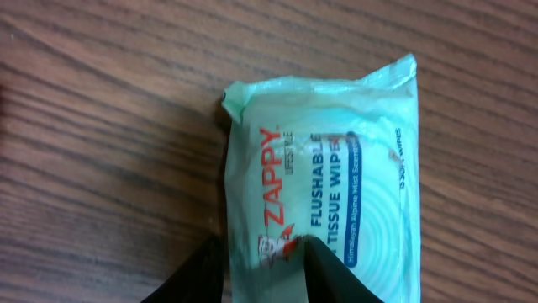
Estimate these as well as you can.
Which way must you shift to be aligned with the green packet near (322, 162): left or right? My answer: right.
